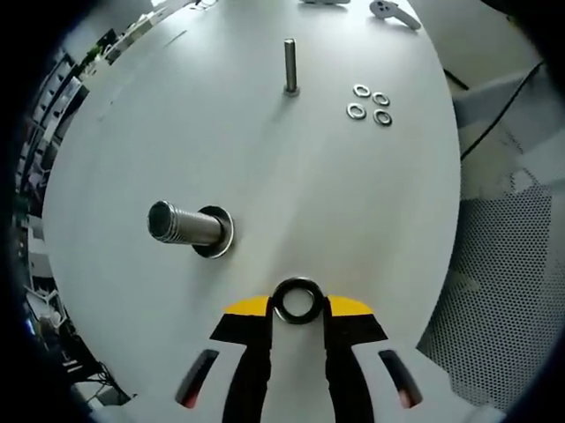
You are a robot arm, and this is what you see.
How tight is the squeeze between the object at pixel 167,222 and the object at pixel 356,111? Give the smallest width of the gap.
Approximately 13.8cm
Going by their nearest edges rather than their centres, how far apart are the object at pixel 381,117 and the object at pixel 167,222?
Approximately 15.5cm
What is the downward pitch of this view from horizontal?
Approximately 78 deg
